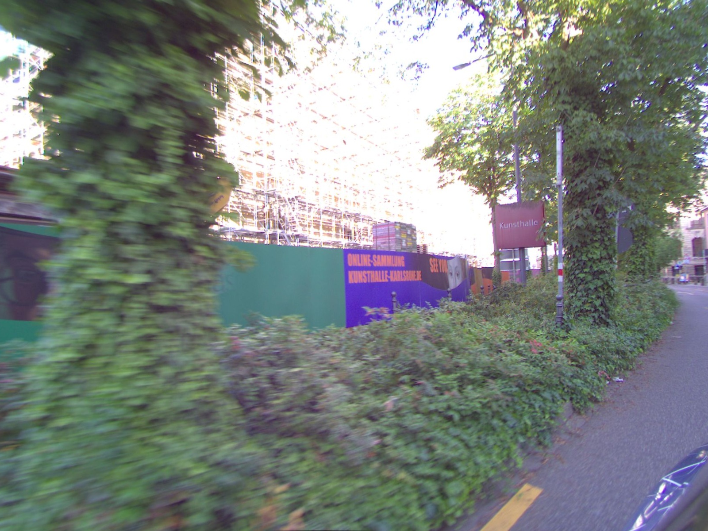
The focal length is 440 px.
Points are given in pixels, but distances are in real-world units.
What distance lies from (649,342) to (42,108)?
9.76m

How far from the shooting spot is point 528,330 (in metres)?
7.25

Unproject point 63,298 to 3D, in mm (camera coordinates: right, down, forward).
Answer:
(-1261, 137, 1826)

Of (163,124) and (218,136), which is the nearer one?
(163,124)

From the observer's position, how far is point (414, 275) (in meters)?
10.5

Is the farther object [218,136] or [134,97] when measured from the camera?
[218,136]

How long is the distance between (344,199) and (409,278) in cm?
1845

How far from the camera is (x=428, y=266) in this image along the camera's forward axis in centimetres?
1121

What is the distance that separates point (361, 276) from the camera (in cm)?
873

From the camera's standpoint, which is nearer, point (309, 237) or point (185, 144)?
point (185, 144)

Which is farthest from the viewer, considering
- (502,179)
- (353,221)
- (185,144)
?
(353,221)

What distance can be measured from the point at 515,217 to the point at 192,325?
11.7 m

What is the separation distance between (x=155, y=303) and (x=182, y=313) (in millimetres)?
402

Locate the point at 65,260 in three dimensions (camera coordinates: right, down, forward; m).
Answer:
(-1.24, -0.02, 1.82)

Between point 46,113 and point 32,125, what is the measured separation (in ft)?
0.25

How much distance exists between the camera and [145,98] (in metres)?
1.91

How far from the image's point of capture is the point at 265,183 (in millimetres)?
21633

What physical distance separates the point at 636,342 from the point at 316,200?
769 inches

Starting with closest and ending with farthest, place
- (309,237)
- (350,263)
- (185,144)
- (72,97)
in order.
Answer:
1. (72,97)
2. (185,144)
3. (350,263)
4. (309,237)

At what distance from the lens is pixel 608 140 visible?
24.5ft

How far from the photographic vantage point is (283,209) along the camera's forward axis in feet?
73.4

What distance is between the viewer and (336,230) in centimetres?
3241

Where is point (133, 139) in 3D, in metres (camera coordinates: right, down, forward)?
(-1.01, -0.56, 1.95)
